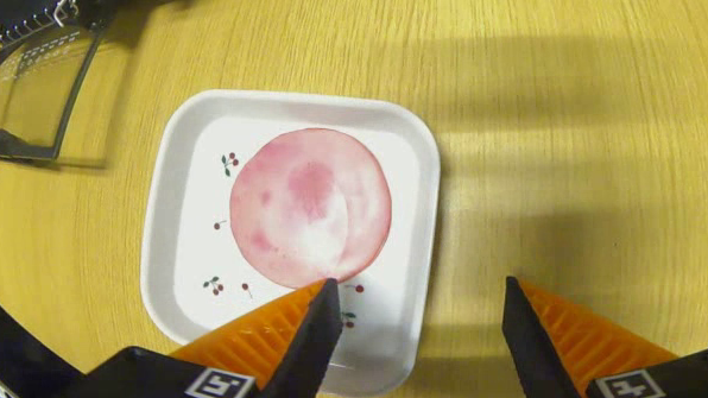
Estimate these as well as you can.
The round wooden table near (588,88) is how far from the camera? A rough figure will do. 14cm
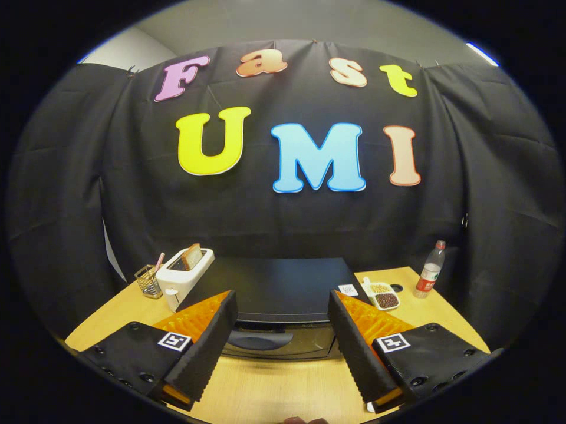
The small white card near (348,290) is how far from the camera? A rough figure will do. 30cm
